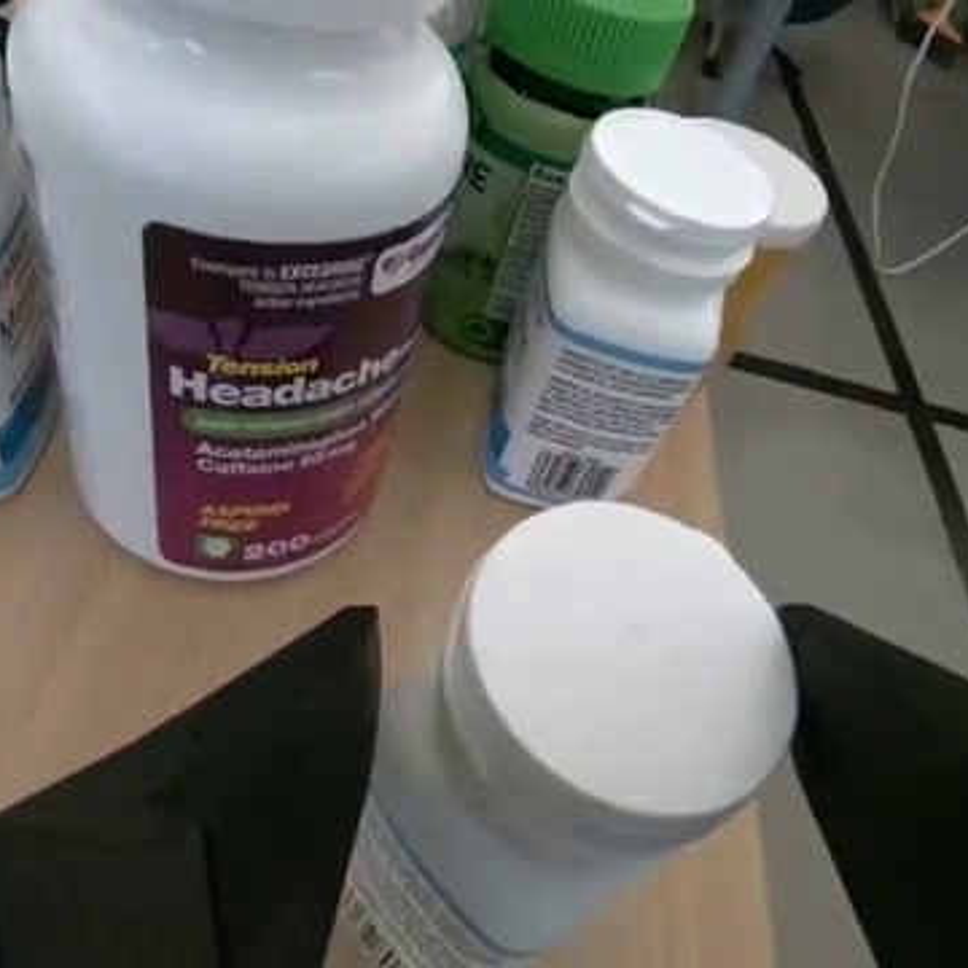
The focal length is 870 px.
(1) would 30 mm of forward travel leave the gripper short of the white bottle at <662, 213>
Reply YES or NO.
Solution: YES
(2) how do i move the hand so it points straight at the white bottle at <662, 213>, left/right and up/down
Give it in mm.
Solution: 21 right, then 47 up
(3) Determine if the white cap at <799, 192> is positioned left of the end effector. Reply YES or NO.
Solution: NO
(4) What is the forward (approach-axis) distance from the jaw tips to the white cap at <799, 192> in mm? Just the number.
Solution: 139
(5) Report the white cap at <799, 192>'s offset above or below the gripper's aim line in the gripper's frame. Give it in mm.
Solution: 49 up
